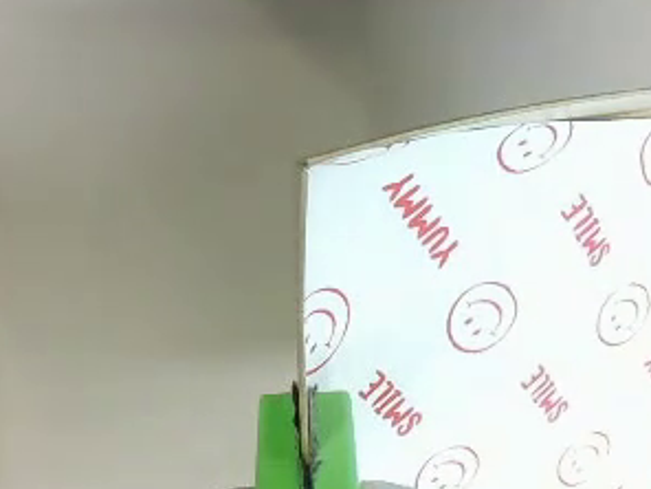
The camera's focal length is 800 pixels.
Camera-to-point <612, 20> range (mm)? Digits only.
322
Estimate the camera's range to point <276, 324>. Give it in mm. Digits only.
338
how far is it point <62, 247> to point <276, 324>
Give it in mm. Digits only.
95
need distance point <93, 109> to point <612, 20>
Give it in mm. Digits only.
222
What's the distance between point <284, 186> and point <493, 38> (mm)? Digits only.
106
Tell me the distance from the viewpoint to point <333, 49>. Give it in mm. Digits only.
308
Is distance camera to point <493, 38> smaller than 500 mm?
yes
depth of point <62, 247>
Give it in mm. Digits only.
314
